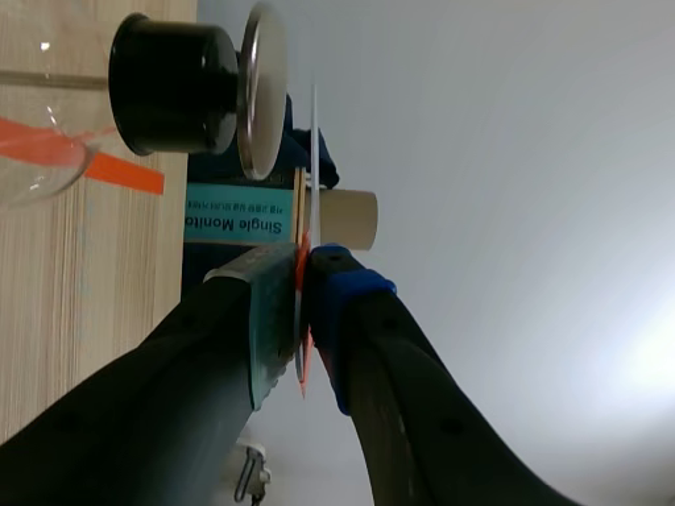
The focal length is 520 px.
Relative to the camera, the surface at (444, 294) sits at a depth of one hundred forty centimetres.
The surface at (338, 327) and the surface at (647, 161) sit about one hundred seventeen centimetres from each other.
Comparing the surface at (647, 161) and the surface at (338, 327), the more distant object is the surface at (647, 161).
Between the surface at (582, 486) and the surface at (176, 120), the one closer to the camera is the surface at (176, 120).
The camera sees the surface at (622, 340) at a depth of one hundred forty-six centimetres.
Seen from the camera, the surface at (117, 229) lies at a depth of thirty-nine centimetres.
